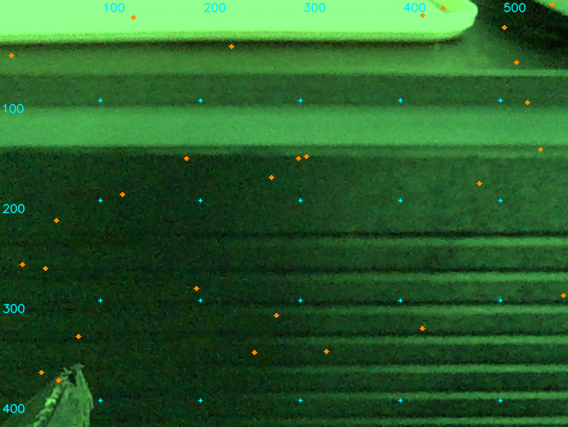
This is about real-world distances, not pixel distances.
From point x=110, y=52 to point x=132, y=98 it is 45 mm.
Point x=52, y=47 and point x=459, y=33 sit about 220 mm from each other.
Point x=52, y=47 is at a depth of 334 mm.
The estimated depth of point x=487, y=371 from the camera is 364 mm.
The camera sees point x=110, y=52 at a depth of 329 mm.
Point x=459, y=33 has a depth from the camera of 351 mm.
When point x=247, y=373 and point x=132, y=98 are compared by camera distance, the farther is point x=247, y=373.
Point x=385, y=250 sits 326 mm from the camera.
